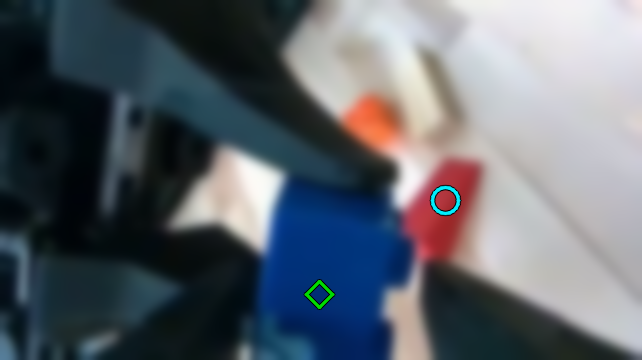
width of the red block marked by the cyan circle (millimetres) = 30
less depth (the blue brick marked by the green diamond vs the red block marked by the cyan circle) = blue brick
